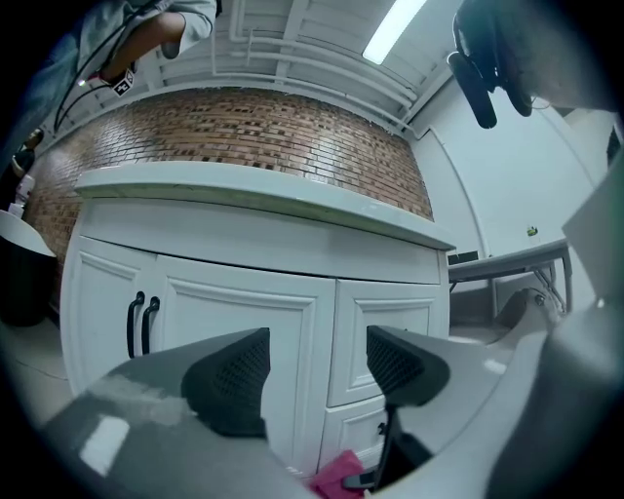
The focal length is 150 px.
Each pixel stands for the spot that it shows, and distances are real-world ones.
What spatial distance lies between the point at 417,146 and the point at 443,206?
868 millimetres

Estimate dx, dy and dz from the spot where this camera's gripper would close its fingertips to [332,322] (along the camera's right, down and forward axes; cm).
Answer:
(1.9, 5.5, 9.9)

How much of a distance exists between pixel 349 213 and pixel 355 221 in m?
0.025

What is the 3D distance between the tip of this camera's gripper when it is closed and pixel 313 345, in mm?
120

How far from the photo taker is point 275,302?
0.196 metres

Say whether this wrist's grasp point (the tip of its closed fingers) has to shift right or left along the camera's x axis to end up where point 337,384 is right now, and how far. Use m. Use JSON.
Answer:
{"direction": "right", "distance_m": 0.029}

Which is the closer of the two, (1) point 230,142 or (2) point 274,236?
(2) point 274,236

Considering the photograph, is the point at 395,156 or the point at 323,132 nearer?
the point at 323,132

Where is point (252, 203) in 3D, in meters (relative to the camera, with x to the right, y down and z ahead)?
(-0.095, -0.071, 0.206)

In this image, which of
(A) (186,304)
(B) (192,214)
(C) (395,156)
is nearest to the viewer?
(A) (186,304)

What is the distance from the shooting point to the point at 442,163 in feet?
3.419

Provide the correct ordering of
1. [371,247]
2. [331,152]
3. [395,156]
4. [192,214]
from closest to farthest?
1. [192,214]
2. [371,247]
3. [331,152]
4. [395,156]

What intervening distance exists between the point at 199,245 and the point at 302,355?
22.1 centimetres

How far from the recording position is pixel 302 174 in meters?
0.838

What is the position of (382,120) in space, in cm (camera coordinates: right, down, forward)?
(85.8, -165.2, 140.4)

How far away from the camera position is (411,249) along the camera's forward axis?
294 millimetres

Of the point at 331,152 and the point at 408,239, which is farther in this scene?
the point at 331,152

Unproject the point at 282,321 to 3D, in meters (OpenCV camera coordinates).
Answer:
(-0.046, 0.101, 0.195)

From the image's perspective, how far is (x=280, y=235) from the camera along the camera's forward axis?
8.71 inches

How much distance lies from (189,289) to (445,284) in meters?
0.534

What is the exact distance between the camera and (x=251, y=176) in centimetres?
18.9

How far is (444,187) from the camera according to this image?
1037 mm

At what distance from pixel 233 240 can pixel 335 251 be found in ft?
0.526

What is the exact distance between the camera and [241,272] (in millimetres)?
192

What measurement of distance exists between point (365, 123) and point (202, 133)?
1.536 meters

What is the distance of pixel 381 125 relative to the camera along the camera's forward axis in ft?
4.417

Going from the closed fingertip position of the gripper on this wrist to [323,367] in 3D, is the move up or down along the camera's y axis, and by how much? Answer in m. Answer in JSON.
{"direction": "down", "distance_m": 0.124}
